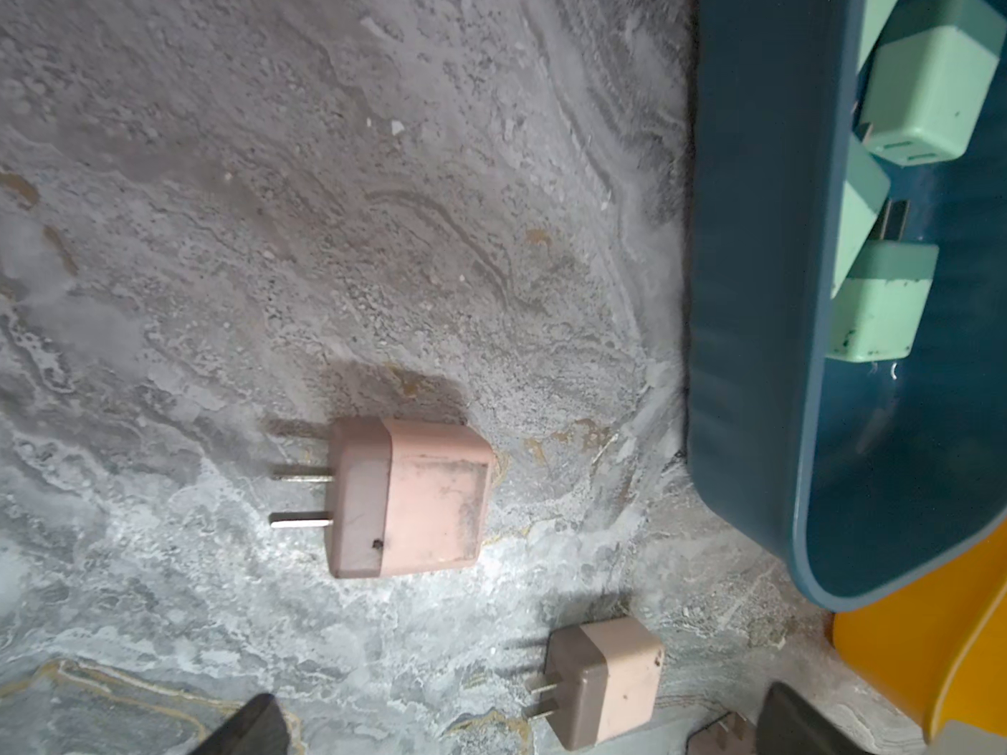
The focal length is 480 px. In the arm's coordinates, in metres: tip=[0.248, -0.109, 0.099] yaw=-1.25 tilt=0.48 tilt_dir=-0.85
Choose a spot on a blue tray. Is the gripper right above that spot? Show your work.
Blue tray: at (869, 465)
Spot straight below the gripper: (438, 556)
Error right in the picture ≈ 0.222 m
Error up in the picture ≈ -0.010 m, ignoring height (the point only appears above the landing spot because of the viewpoint)
Picture right, in the arm's axes = (cos(yaw), sin(yaw)) = (cos(-1.25), sin(-1.25)) = (0.315, -0.949)
Picture up, in the arm's axes = (-sin(yaw), cos(yaw)) = (0.949, 0.315)
Move = error right · picture right + error up · picture up = 0.222 · (0.315, -0.949) + (-0.010) · (0.949, 0.315) = (0.060, -0.214) m
Target = tip + move = (0.248, -0.109) + (0.060, -0.214) = (0.308, -0.323) m
Length of the move = √(0.060² + (-0.214)²) = 0.222 m
Lined up (within 0.02 m)? 0.222 ≥ 0.02, so no
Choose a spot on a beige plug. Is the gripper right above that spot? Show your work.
Beige plug: at (601, 673)
Spot straight below the gripper: (438, 556)
Error right in the picture ≈ 0.063 m
Error up in the picture ≈ -0.065 m
Picture right, in the arm's axes = (cos(yaw), sin(yaw)) = (cos(-1.25), sin(-1.25)) = (0.315, -0.949)
Picture up, in the arm's axes = (-sin(yaw), cos(yaw)) = (0.949, 0.315)
Move = error right · picture right + error up · picture up = 0.063 · (0.315, -0.949) + (-0.065) · (0.949, 0.315) = (-0.042, -0.080) m
Target = tip + move = (0.248, -0.109) + (-0.042, -0.080) = (0.206, -0.189) m
Length of the move = √((-0.042)² + (-0.080)²) = 0.090 m
Lined up (within 0.02 m)? 0.090 ≥ 0.02, so no
